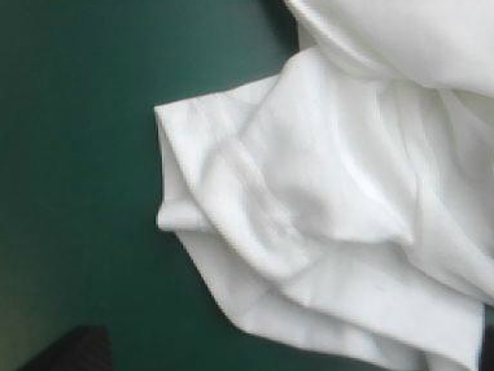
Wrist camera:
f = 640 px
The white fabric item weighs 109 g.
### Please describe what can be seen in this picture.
A crumpled piece of white fabric with folds and hemmed edges lies on a dark green surface, with a dark object at the lower left corner.

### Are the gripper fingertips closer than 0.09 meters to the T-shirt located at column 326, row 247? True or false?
False

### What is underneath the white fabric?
a dark green surface

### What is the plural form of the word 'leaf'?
The plural of 'leaf' is 'leaves'.

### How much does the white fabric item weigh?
109 g

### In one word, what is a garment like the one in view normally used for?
wearing

